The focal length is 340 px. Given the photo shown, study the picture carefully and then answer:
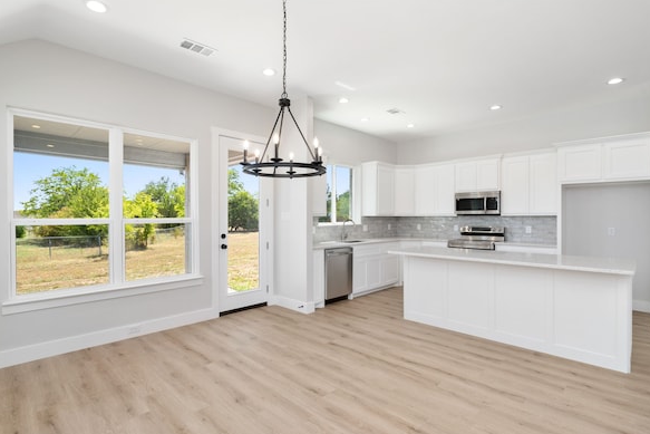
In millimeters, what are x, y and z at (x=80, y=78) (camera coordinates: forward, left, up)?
(3393, 2517, 1425)

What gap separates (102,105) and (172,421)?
125 inches

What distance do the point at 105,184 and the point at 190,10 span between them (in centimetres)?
208

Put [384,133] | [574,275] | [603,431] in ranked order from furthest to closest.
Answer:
1. [384,133]
2. [574,275]
3. [603,431]

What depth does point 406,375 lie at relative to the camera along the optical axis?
2920mm

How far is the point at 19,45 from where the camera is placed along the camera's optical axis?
3050 millimetres

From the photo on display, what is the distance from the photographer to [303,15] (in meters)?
2.81

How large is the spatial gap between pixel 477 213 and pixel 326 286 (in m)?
3.08

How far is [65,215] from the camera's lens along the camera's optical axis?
133 inches

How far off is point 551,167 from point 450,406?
14.6ft

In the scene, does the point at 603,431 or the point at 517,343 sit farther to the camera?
the point at 517,343

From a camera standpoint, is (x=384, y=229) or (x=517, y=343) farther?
(x=384, y=229)

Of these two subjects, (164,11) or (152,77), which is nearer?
(164,11)

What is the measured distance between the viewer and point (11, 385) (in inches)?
105

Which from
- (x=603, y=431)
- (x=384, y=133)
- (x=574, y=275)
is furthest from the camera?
(x=384, y=133)

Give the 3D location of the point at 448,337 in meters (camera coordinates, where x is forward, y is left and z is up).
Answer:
(3.83, -1.39, -1.36)

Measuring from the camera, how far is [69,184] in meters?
3.40

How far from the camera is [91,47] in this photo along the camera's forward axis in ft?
10.8

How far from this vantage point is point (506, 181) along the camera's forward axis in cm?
582

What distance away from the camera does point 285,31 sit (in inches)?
121

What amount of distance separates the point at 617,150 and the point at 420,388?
4.38 meters

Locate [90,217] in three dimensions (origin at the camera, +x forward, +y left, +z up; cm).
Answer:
(353, 251, 0)

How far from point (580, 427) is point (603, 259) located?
6.59 ft
